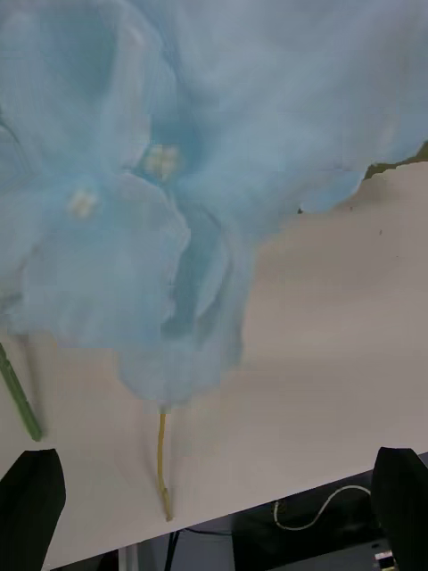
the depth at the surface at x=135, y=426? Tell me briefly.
That's 0.209 m.
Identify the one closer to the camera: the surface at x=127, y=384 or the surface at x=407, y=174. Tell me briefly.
The surface at x=407, y=174 is closer.
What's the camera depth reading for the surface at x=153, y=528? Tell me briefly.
About 0.247 m.
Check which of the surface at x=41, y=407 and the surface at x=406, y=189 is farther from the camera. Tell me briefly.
The farther one is the surface at x=41, y=407.
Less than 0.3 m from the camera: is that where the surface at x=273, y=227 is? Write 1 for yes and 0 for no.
1
